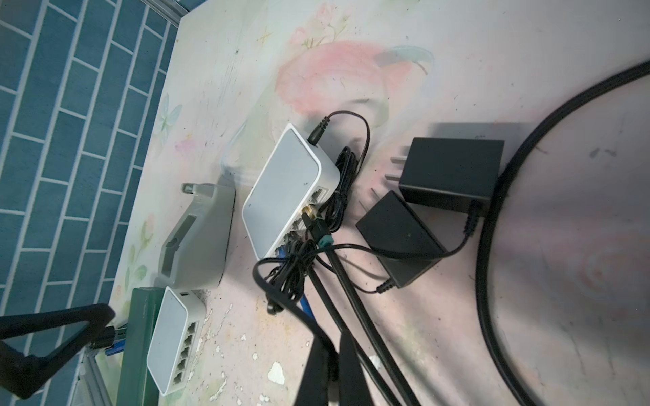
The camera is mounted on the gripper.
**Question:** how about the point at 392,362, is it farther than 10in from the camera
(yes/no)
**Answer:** no

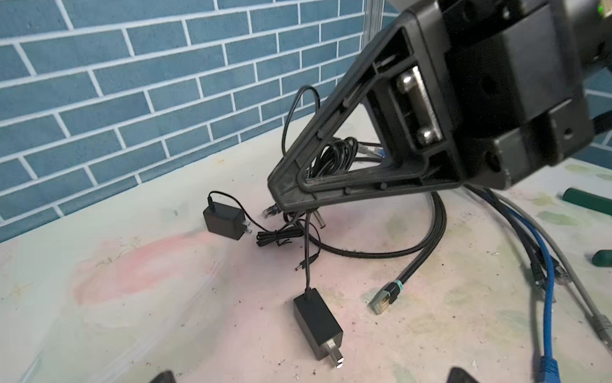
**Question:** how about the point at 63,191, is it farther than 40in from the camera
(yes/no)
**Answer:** no

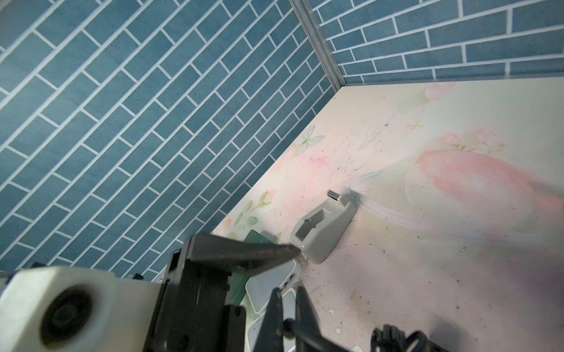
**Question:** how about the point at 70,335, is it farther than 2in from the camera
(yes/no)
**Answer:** yes

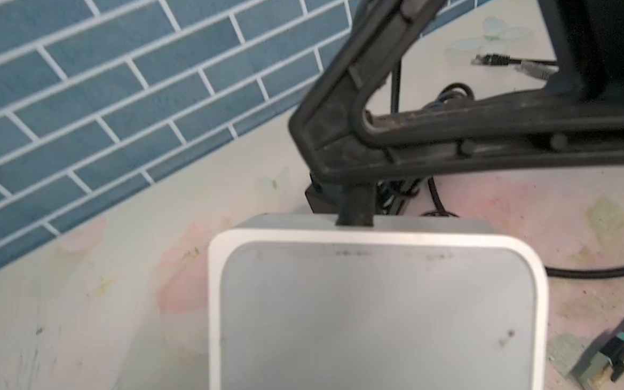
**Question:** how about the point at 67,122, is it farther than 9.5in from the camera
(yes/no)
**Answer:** yes

